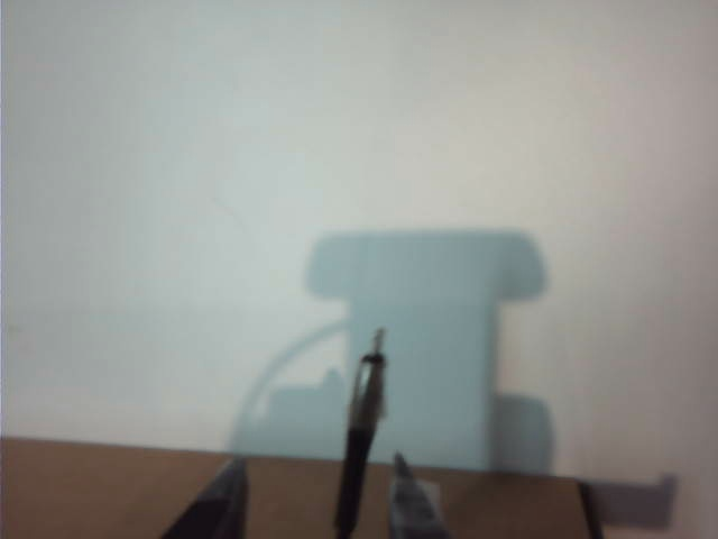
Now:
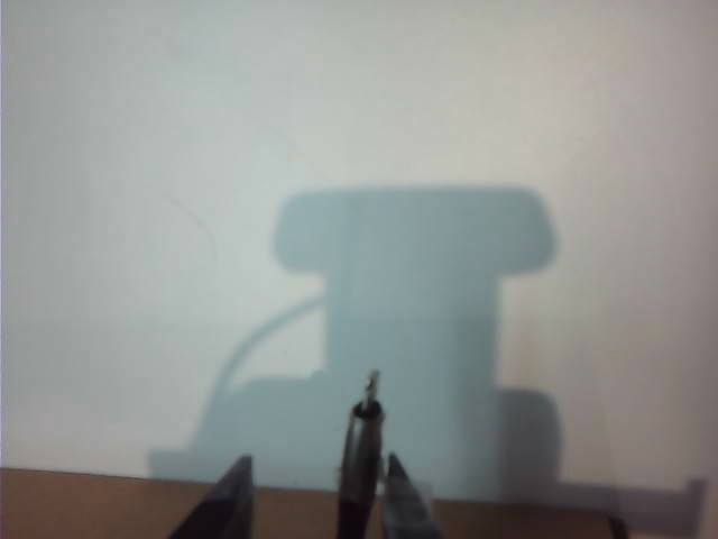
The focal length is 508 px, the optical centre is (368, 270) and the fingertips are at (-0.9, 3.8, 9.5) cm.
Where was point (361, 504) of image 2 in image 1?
[366, 431]
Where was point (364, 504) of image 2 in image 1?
[368, 431]
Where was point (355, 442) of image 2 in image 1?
[363, 382]
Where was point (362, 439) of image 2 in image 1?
[370, 378]
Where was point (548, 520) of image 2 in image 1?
[528, 488]
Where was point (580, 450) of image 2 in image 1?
[568, 442]
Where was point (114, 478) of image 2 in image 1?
[155, 450]
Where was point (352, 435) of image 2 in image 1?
[361, 376]
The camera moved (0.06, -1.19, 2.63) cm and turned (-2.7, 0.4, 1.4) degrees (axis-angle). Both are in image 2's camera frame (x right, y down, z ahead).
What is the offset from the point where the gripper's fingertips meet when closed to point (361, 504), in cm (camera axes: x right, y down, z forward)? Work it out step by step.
In image 1: (366, 431)
Lens distortion: small
Without the rotation = (366, 431) rotated by (2.7, -0.4, -1.4) degrees = (366, 405)
Shift in y = 405 - 504 = -99 px
Pixels from centre = 405 - 270 = 135 px
Depth = (focal length × move down - pixels from centre × move ahead) / shift = (508 × (-1.19) - 135 × 2.63) / (-99) = (-604.52 - 355.05) / (-99) = -959.57 / (-99) = 9.7 cm
Right of the camera = (x - centre x) × depth / focal length = (361 - 368) × 9.7 / 508 = -0.1 cm
Down from the camera = (y - centre y) × depth / focal length = (504 - 270) × 9.7 / 508 = 4.5 cm
From the fingertips = (right, down, depth) - fingertips = (-0.1, 4.5, 9.7) - (-0.9, 3.8, 9.5) = (0.8, 0.7, 0.2) cm
If I closed now, would that point be between the fingertips? yes
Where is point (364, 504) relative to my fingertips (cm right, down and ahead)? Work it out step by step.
In image 1: (368, 431)
Lens distortion: small
Without the rotation = (368, 431) rotated by (2.7, -0.4, -1.4) degrees = (368, 405)
Shift in y = 405 - 504 = -99 px
Pixels from centre = 405 - 270 = 135 px
Depth = (focal length × move down - pixels from centre × move ahead) / shift = (508 × (-1.19) - 135 × 2.63) / (-99) = (-604.52 - 355.05) / (-99) = -959.57 / (-99) = 9.7 cm
Right of the camera = (x - centre x) × depth / focal length = (364 - 368) × 9.7 / 508 = -0.1 cm
Down from the camera = (y - centre y) × depth / focal length = (504 - 270) × 9.7 / 508 = 4.5 cm
From the fingertips = (right, down, depth) - fingertips = (-0.1, 4.5, 9.7) - (-0.9, 3.8, 9.5) = (0.8, 0.7, 0.2) cm
If I closed now, would that point be between the fingertips? yes
